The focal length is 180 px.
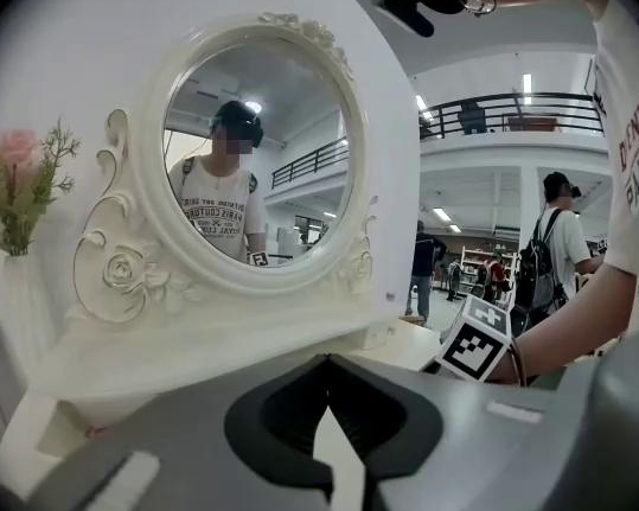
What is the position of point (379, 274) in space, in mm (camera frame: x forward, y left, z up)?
(589, -207, -64)

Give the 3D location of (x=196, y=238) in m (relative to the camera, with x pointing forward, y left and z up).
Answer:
(0.241, 0.184, 0.027)

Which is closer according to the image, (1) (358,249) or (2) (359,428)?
(2) (359,428)

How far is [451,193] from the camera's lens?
3310 millimetres

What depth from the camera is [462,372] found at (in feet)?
0.455

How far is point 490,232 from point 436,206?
2076 mm

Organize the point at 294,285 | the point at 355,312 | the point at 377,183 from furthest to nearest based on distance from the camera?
the point at 377,183, the point at 355,312, the point at 294,285

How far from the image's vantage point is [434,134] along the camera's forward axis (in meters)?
2.482

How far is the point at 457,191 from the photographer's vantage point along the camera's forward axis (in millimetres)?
3087

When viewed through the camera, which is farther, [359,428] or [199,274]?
[199,274]

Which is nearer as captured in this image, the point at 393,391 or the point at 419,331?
the point at 393,391

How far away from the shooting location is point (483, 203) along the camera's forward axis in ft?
10.697

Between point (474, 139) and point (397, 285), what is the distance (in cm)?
289.2

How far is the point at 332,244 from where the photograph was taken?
44.2 centimetres

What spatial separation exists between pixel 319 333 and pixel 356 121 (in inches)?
22.09

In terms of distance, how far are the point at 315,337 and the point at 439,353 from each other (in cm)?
18.8

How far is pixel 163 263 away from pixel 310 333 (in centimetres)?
25.8

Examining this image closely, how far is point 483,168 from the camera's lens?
191.9cm

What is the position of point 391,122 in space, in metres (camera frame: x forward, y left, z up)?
(0.610, -0.285, 0.546)

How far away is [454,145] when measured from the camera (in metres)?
2.065

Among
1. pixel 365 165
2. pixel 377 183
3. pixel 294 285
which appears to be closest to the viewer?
pixel 294 285

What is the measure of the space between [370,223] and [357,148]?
22.3 cm

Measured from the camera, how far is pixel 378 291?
0.590 meters
